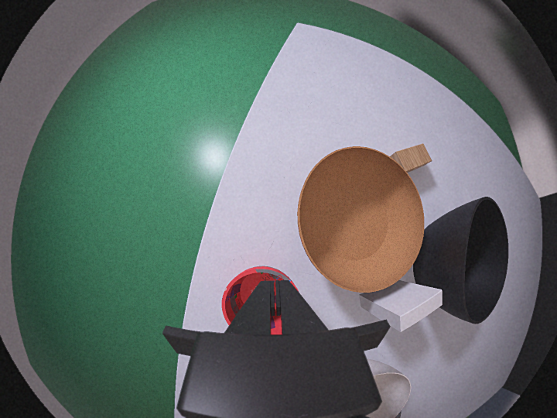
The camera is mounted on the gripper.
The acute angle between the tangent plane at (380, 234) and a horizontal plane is 0°.
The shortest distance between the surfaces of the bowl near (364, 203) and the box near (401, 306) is 1.3 centimetres.
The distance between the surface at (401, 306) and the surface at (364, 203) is 11.6 centimetres.
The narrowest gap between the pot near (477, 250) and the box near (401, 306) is 1.6 centimetres.
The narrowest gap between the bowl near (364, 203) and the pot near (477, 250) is 1.9 centimetres.
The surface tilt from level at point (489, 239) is 83°.
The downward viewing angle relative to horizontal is 80°.
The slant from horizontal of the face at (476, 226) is 80°.
